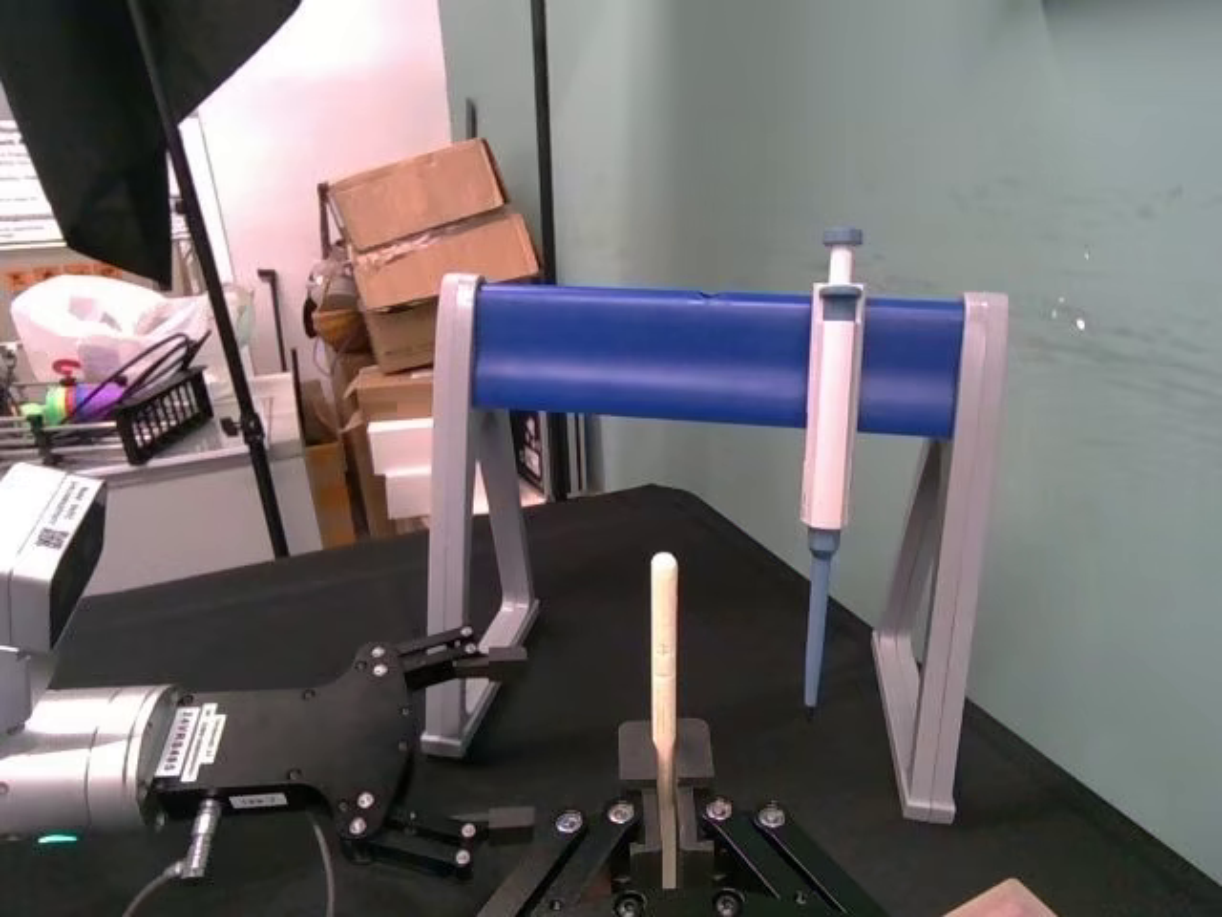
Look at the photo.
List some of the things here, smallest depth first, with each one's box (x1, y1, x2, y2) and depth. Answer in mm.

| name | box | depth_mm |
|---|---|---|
| blue and gray rack | [422, 231, 1008, 823] | 358 |
| black wire basket | [113, 367, 214, 464] | 1122 |
| white plastic bag | [11, 275, 210, 382] | 1164 |
| cardboard box | [328, 139, 506, 250] | 1639 |
| cardboard box | [353, 210, 538, 317] | 1665 |
| cardboard box | [346, 367, 433, 422] | 1675 |
| cardboard box | [363, 300, 437, 373] | 1711 |
| cardboard box | [306, 441, 355, 548] | 2057 |

